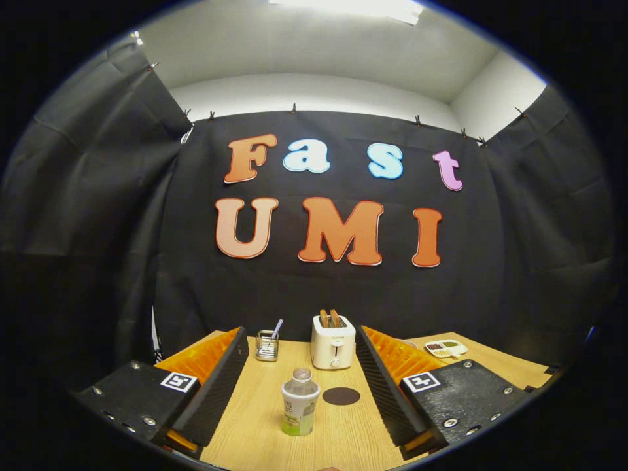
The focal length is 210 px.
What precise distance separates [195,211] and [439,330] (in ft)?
4.472

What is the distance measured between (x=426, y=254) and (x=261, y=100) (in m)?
1.677

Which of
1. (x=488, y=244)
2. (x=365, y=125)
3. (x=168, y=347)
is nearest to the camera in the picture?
(x=168, y=347)

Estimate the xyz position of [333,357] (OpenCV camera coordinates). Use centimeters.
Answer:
(6.3, 40.5, 52.7)

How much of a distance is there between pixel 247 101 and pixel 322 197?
50.29 inches

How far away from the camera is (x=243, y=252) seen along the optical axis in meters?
0.880

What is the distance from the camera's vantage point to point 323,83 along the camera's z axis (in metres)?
1.436

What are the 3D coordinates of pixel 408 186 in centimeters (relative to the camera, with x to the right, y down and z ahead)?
(45.8, -27.7, 94.5)

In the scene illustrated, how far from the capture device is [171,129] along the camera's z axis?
93.1cm

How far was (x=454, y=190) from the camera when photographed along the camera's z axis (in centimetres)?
94.4

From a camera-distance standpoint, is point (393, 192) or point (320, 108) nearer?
point (393, 192)

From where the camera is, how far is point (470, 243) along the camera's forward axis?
34.66 inches

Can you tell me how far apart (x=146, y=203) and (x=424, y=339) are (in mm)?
1476

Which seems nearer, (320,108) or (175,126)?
(175,126)

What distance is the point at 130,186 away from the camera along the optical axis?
0.653 metres

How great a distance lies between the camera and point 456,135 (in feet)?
3.466

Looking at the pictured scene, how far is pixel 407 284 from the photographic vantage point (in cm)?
84.3
